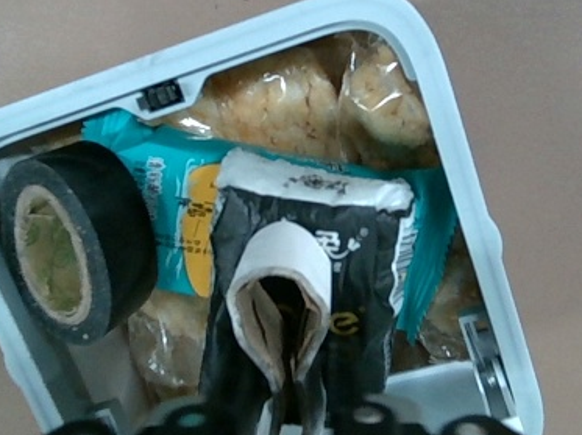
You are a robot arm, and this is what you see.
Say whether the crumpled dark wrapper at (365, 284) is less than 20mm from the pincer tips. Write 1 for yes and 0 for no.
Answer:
0
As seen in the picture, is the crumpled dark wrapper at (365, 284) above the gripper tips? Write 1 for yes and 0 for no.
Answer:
1
